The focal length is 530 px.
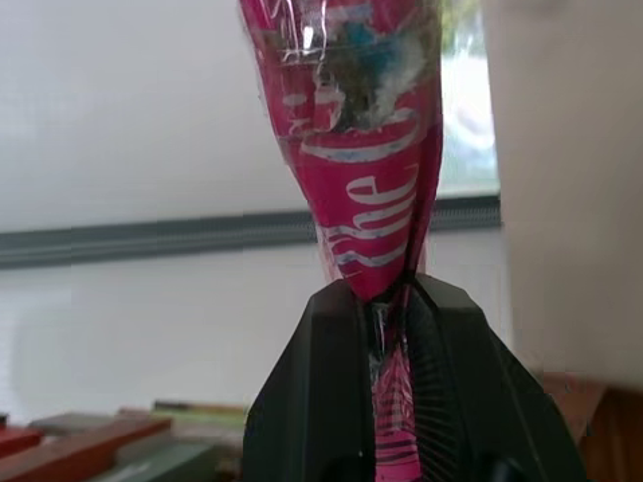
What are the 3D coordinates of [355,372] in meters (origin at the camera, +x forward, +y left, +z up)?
(0.067, -0.004, -0.017)

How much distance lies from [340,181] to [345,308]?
0.019 meters

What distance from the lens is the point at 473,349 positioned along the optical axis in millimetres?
70

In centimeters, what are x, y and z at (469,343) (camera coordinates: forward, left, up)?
(7.1, -2.0, -1.4)

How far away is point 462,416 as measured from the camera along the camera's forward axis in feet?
0.204

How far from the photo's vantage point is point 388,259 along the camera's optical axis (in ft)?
0.275

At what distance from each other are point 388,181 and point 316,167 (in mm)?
10

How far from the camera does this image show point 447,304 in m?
0.079

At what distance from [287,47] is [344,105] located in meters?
0.010

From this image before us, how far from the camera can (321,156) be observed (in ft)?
0.238

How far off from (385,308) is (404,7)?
4.7 centimetres

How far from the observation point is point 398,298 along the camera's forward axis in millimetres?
89

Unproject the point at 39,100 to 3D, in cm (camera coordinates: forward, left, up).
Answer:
(59.4, 31.5, 15.8)

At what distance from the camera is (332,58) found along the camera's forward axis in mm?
66

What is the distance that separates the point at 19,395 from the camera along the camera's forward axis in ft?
1.798

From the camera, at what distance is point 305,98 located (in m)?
0.069
